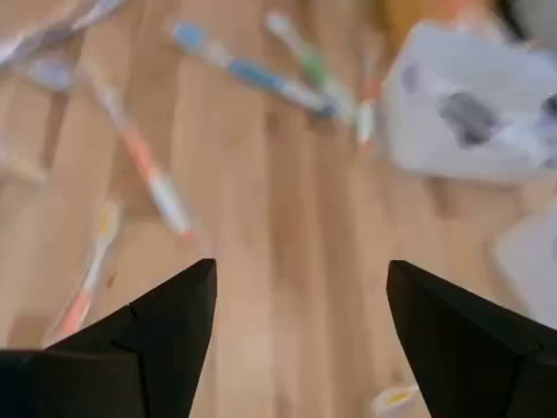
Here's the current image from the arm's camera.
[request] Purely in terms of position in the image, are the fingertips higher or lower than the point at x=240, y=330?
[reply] Higher.
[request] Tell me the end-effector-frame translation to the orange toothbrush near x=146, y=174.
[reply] Left by 110 millimeters; down by 26 millimeters; forward by 207 millimeters.
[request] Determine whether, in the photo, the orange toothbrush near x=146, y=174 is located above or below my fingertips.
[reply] Above.
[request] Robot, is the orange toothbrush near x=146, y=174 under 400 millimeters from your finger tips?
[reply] Yes.
